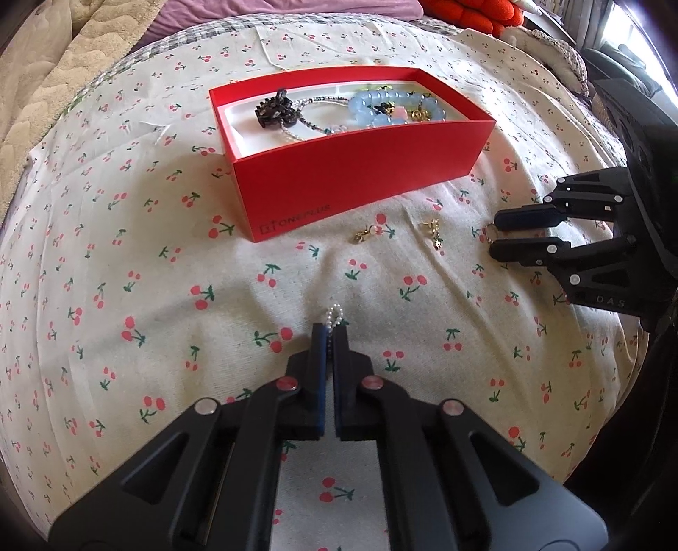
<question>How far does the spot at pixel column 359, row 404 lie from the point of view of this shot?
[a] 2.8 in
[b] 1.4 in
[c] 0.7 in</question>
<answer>[a] 2.8 in</answer>
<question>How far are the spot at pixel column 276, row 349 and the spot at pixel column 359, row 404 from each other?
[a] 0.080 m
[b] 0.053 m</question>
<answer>[b] 0.053 m</answer>
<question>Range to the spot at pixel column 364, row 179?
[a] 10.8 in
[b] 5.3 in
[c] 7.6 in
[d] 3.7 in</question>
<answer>[b] 5.3 in</answer>
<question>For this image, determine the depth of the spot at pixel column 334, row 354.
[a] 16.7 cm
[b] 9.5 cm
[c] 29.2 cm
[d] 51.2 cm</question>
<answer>[b] 9.5 cm</answer>
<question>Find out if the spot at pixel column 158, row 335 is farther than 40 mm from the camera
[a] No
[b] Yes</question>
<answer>[b] Yes</answer>
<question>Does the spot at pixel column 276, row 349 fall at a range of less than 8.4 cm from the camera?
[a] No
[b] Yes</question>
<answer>[a] No</answer>
